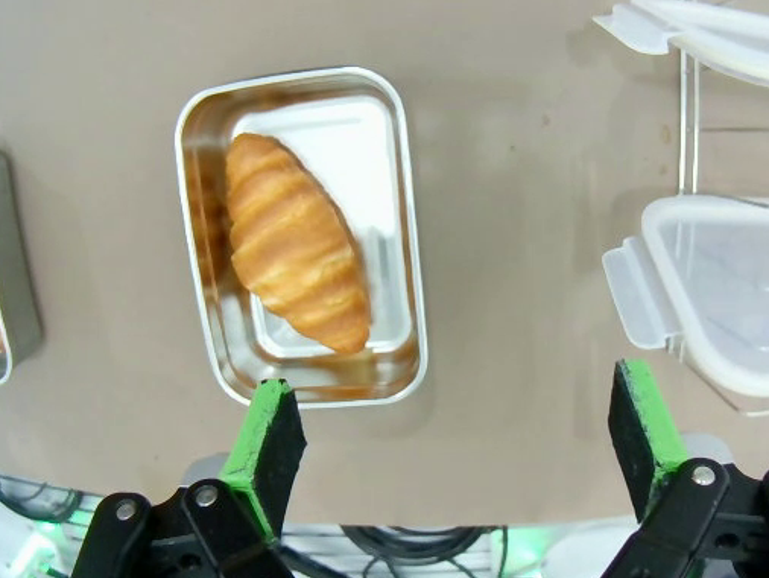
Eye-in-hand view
**Which side edge of the image, right or left, would the lid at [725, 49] reach if pushed sideways along the longest route out?**
left

**If the lid were knocked straight sideways toward the farther of the photo's left and right edges, which edge would it head for, right or left?**
left

